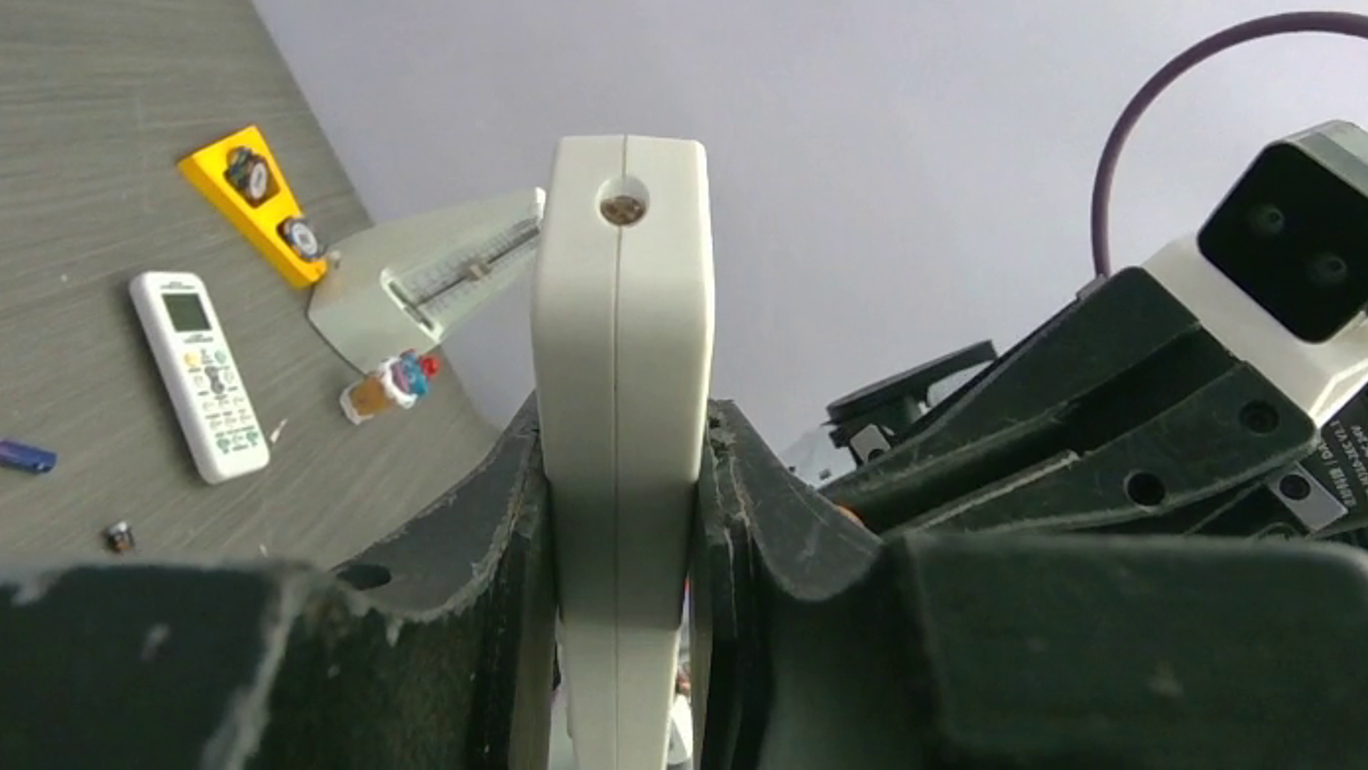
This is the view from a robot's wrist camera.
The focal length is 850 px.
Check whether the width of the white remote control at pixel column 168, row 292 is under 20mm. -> No.
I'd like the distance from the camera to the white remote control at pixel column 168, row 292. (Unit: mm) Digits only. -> 509
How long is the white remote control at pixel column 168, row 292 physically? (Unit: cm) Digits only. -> 13
